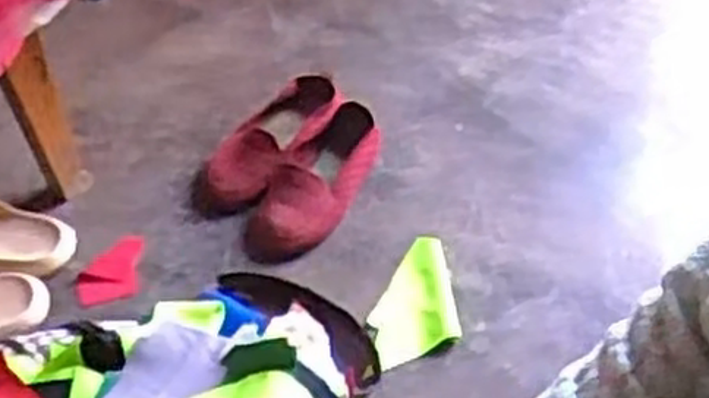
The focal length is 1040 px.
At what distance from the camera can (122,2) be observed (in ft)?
4.713

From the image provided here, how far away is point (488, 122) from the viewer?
130.1cm

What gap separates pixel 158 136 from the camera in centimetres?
130.0

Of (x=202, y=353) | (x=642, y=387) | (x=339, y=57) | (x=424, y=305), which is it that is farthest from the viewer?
(x=339, y=57)

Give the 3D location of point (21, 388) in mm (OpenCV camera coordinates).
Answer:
(-311, 178, 993)

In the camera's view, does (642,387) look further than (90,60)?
No

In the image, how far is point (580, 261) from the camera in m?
1.163

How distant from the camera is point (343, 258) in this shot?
1.170 m

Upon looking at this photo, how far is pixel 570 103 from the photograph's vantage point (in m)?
1.329

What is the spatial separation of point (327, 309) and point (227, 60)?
438 millimetres

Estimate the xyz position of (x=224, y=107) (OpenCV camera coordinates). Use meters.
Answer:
(-0.162, -0.115, 1.327)

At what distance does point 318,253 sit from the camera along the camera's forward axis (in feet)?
3.849

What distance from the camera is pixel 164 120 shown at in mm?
1316

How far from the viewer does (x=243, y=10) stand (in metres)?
1.458

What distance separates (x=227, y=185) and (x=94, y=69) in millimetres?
259

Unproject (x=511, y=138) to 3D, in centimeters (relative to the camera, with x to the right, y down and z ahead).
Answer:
(19.7, -7.6, 129.0)

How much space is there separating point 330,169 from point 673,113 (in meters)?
0.465

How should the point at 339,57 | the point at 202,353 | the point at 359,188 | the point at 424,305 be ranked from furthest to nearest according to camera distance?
the point at 339,57 → the point at 359,188 → the point at 424,305 → the point at 202,353

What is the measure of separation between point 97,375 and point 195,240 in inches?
9.29

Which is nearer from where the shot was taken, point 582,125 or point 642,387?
point 642,387

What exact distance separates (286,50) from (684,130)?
21.28 inches

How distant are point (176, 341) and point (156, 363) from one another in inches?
1.19

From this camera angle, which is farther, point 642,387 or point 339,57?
point 339,57
